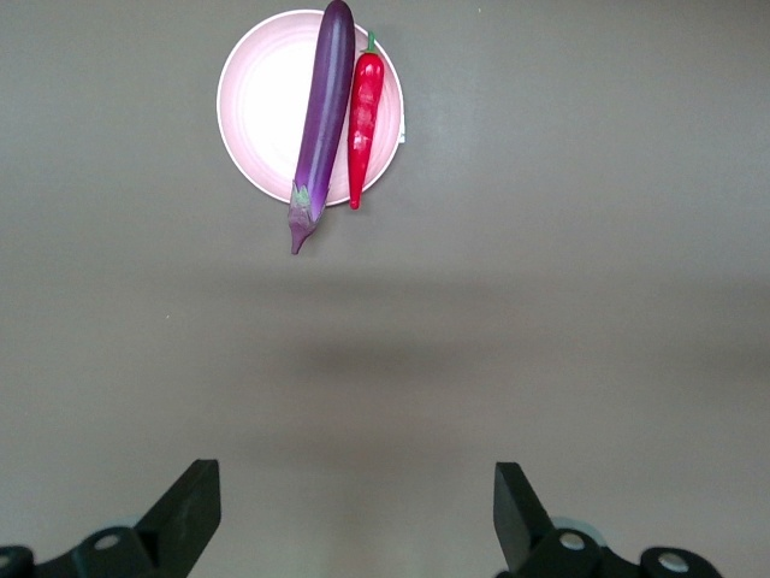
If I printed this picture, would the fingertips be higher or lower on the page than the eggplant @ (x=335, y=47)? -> lower
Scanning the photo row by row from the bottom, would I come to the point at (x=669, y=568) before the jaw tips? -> yes
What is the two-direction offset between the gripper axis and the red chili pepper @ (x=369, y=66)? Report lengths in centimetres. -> left: 0.9, then up: 26.6
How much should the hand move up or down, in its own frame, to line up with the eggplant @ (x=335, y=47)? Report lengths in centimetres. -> up: 27.0
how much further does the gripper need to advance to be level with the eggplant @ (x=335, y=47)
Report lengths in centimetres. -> 29.8
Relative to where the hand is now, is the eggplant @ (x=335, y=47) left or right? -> left
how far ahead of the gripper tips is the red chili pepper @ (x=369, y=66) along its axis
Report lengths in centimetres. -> 33.4
